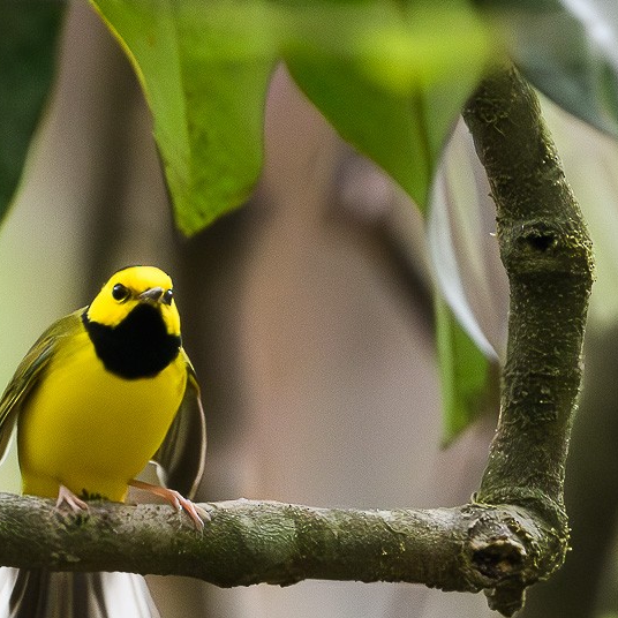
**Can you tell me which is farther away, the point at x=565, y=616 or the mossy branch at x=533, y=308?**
point at x=565, y=616

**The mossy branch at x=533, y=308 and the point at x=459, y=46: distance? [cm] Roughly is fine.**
24

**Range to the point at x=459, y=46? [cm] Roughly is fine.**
41

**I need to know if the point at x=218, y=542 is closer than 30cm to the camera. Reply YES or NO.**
NO

